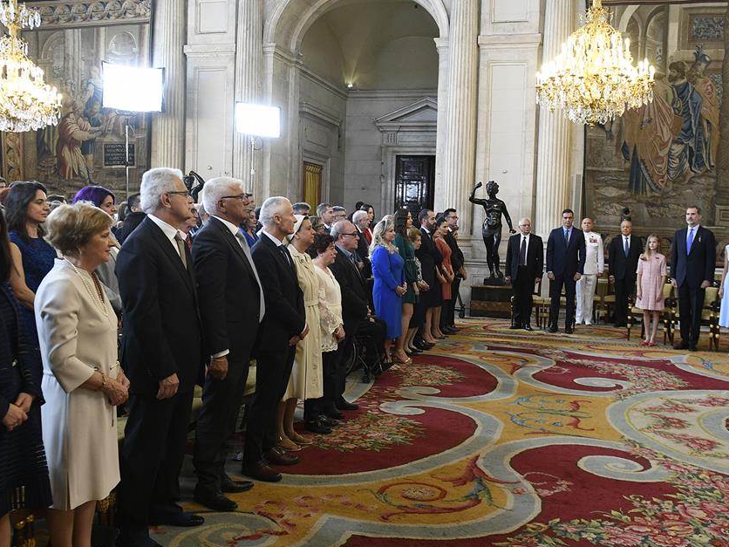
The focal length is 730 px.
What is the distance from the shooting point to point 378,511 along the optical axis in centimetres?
372

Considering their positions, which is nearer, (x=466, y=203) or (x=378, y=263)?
(x=378, y=263)

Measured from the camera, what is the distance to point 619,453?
480cm

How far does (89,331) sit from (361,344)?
405 centimetres

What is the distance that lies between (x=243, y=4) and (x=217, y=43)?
2.75 feet

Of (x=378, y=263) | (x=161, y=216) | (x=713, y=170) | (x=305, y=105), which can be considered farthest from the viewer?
(x=305, y=105)

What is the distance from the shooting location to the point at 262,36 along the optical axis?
44.1ft

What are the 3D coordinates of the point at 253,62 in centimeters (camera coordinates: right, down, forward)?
(-201, -383, 1334)

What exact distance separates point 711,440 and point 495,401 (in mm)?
1690

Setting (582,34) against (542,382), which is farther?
(582,34)

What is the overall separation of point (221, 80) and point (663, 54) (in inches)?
302

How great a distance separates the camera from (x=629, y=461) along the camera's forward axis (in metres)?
4.62

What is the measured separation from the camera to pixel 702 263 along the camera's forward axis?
8839mm

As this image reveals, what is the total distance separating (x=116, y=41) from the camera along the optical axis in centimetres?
1404

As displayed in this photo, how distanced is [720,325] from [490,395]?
13.5 feet

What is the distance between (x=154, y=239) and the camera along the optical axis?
10.3 ft

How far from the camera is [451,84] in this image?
40.4ft

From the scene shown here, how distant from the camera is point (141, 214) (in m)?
5.22

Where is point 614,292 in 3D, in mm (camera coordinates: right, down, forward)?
(4167, 319, 12119)

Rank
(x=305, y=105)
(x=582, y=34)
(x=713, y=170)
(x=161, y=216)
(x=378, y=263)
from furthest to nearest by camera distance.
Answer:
(x=305, y=105) → (x=713, y=170) → (x=582, y=34) → (x=378, y=263) → (x=161, y=216)

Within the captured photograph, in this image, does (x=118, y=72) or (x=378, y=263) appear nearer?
(x=378, y=263)

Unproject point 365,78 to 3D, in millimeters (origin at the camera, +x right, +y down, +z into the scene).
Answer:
(38, -5048, 18915)

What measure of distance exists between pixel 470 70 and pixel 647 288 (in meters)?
4.94
